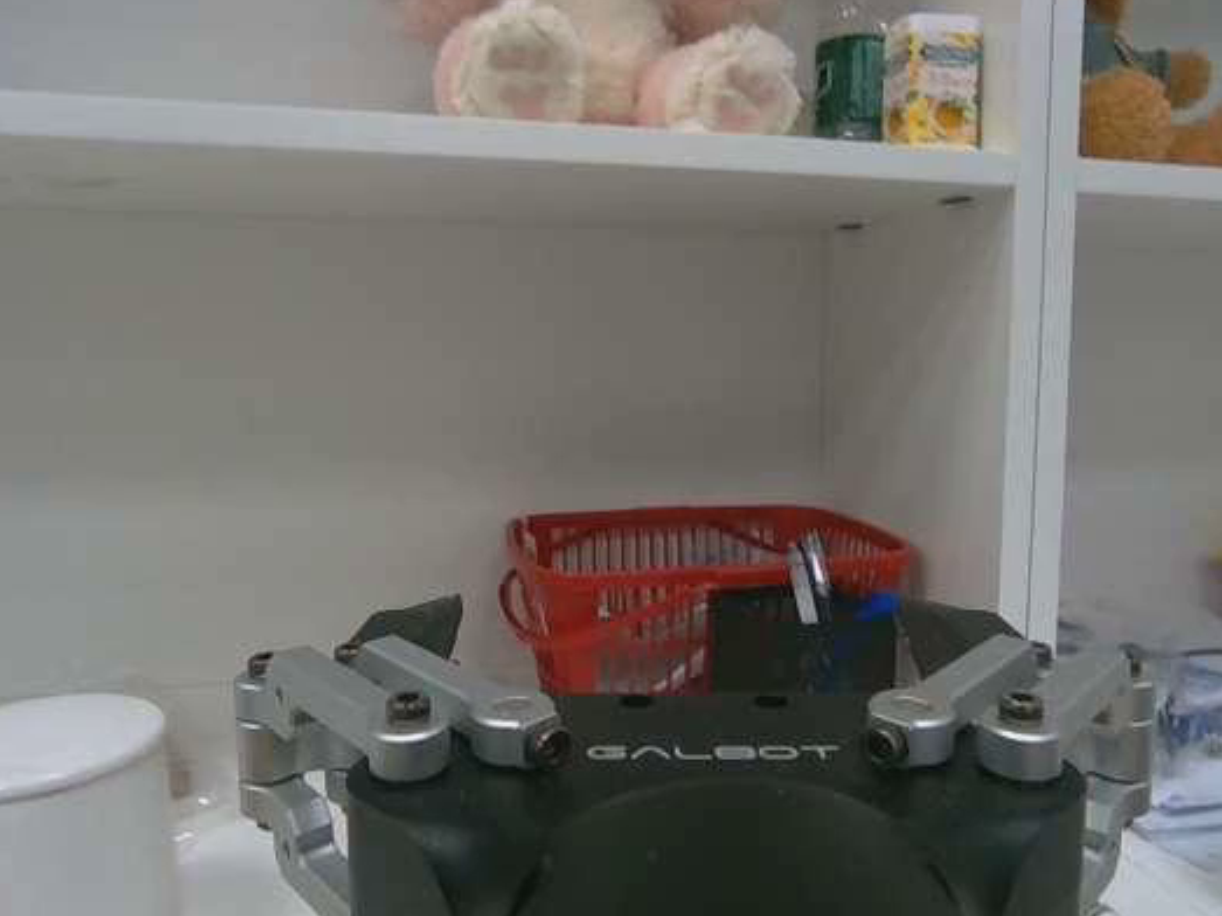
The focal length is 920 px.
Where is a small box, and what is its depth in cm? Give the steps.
Pixel: (935, 52)
Edge pixels: (885, 79), (979, 82)
Size in pixels = √((979 − 885)² + (82 − 79)²) = 94 px
Actual size ≈ 5.1 cm
Depth = focal length × actual size / size in pixels = 920 × 5.1 / 94 = 49.9 cm
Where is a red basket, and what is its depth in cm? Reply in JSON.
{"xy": [608, 590], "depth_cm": 50.5}
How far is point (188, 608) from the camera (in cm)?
63.0
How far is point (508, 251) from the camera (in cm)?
66.0
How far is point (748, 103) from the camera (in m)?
0.473
